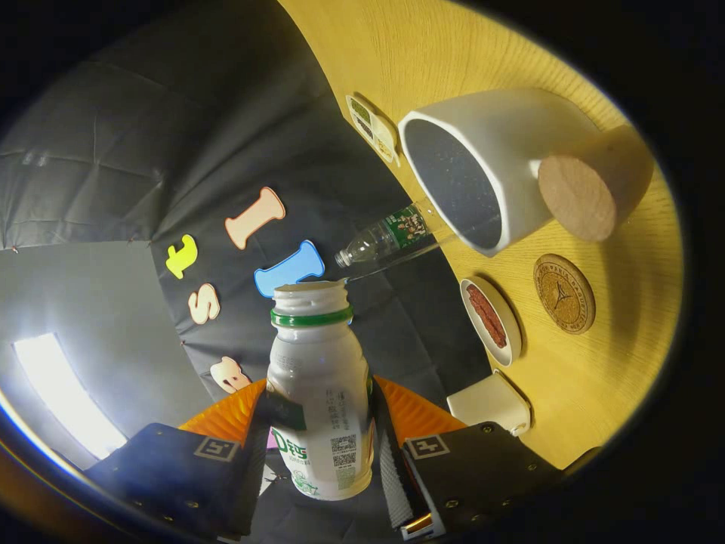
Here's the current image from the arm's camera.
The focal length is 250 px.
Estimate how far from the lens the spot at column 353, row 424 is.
Approx. 9.5 cm

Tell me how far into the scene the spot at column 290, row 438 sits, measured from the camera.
Approx. 8.9 cm

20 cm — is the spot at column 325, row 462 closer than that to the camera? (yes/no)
Yes

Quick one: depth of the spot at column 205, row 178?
Approx. 89.2 cm

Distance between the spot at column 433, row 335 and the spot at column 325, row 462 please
Approx. 66.8 cm

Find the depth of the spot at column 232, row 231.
Approx. 92.0 cm

